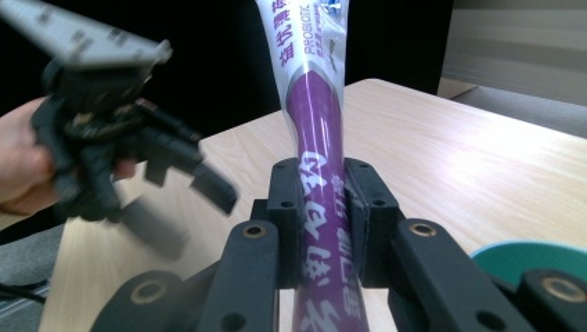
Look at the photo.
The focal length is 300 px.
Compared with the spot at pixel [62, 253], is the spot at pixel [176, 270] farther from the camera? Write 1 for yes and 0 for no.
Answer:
0
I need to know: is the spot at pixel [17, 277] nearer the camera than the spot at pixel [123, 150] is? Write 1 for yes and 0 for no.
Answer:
0
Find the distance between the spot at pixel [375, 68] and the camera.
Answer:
~41.2 in
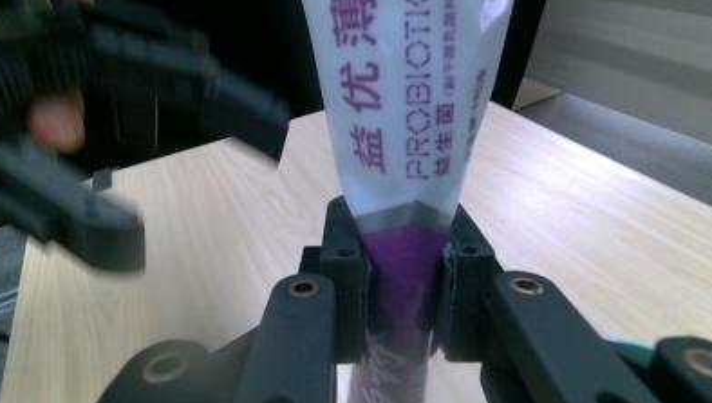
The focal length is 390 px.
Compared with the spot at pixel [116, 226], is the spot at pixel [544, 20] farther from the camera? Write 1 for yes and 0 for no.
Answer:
1
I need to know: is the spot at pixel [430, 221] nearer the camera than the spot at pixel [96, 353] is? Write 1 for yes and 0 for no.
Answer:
1
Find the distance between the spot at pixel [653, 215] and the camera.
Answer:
~14.8 in
